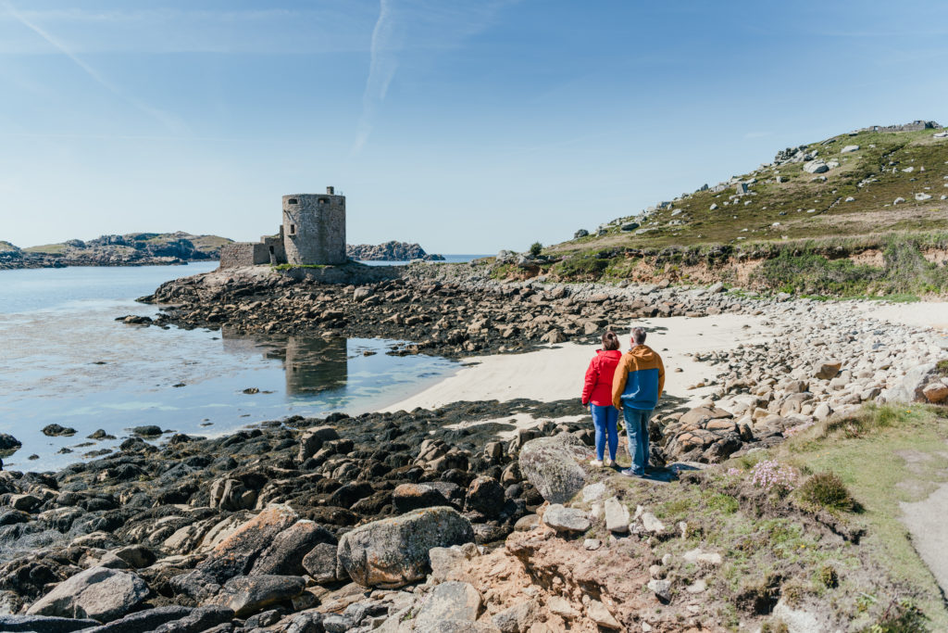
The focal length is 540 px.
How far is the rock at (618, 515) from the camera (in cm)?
565.2
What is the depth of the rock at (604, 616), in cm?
496.5
